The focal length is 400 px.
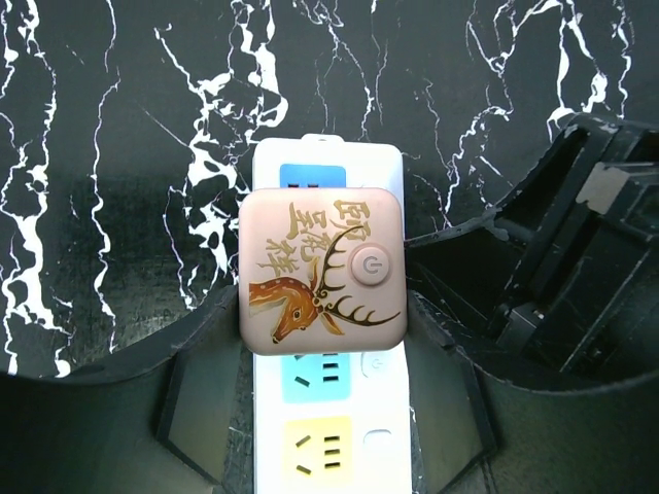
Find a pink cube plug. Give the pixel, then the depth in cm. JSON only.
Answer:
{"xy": [321, 270], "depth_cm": 13.2}

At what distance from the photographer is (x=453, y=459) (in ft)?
0.30

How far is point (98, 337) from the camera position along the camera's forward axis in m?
0.22

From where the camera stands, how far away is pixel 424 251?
0.540ft

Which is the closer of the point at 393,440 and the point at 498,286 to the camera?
the point at 498,286

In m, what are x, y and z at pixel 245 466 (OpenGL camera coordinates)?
(-0.048, -0.121, -0.222)

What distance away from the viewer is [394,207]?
0.14 meters

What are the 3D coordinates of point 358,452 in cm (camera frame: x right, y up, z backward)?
(1.3, -9.3, -18.4)

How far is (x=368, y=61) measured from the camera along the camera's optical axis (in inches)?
9.80

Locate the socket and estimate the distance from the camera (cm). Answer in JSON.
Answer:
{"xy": [330, 444], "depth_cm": 18.2}

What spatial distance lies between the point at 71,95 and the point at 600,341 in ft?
0.90

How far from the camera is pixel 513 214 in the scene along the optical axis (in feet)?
0.41

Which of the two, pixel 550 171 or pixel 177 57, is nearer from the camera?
pixel 550 171

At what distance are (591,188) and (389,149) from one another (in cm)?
13.5

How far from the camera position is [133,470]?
0.07 metres

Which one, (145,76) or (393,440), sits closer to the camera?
(393,440)

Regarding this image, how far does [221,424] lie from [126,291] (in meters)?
0.14

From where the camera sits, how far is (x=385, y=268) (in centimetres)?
13.3

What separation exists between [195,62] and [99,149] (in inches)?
2.97
